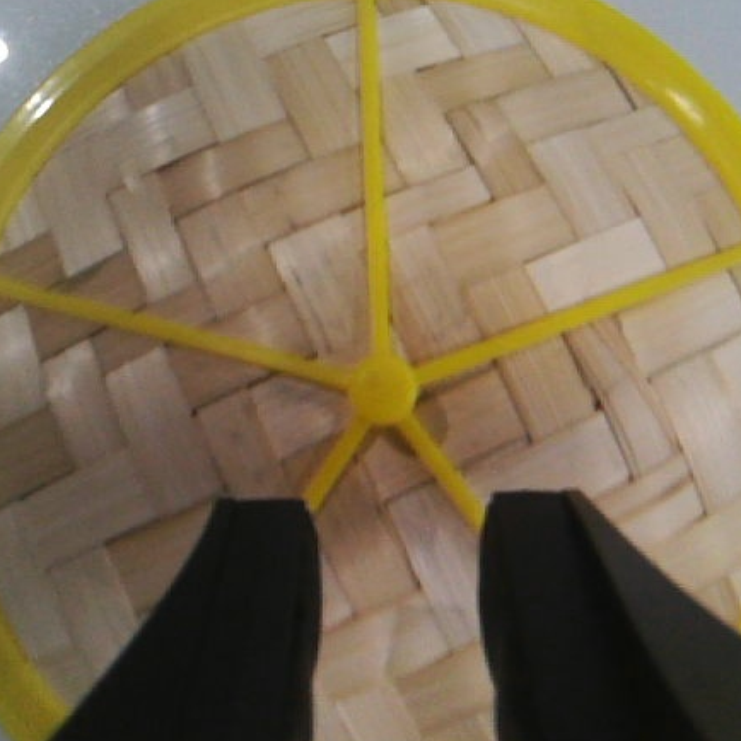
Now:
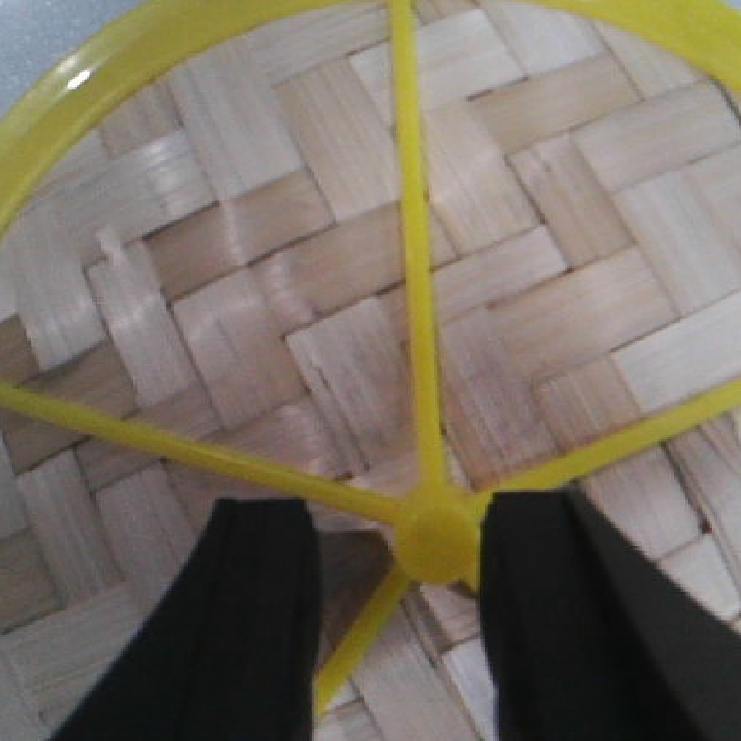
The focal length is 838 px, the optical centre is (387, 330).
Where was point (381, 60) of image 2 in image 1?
[350, 41]
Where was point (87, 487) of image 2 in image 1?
[101, 369]
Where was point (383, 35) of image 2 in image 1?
[351, 22]
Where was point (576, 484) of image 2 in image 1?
[495, 363]
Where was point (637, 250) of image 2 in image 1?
[546, 187]
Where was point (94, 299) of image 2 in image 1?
[114, 218]
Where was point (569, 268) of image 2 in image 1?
[492, 199]
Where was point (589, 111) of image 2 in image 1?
[511, 85]
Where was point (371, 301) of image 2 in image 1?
[337, 218]
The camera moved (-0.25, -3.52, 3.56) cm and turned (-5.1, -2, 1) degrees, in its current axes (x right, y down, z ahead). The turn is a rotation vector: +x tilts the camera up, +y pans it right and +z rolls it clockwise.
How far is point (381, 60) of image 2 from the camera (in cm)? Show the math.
Match in image 1: (350, 41)
Lens distortion: small
With the camera's turn undone = (350, 41) rotated by (5.1, 2, -1) degrees = (373, -45)
Parallax in y = -45 - 60 = -105 px
Pixels from centre = -45 - 330 = -375 px
Depth = (focal length · move down - pixels from centre · move ahead) / parallax = (838 · (-3.52) - (-375) · 3.56) / (-105) = (-2949.76 - (-1335)) / (-105) = -1614.76 / (-105) = 15.4 cm
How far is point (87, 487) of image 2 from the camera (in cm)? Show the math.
Match in image 1: (101, 369)
Lens distortion: small
With the camera's turn undone = (101, 369) rotated by (5.1, 2, -1) degrees = (133, 299)
Parallax in y = 299 - 487 = -188 px
Pixels from centre = 299 - 330 = -31 px
Depth = (focal length · move down - pixels from centre · move ahead) / parallax = (838 · (-3.52) - (-31) · 3.56) / (-188) = (-2949.76 - (-110.36)) / (-188) = -2839.4 / (-188) = 15.1 cm
